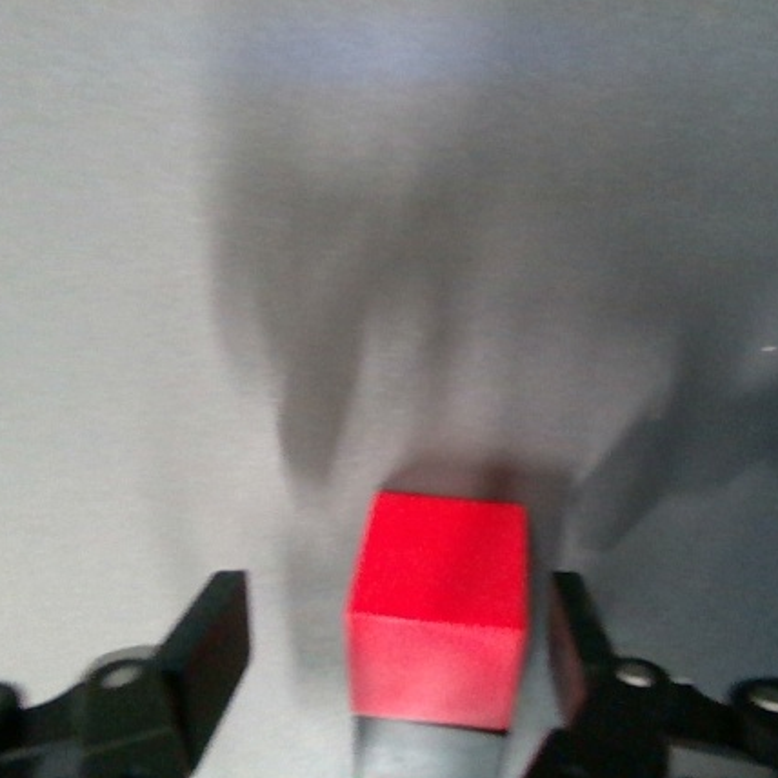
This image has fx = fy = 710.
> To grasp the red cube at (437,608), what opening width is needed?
I'd estimate 3.5cm.
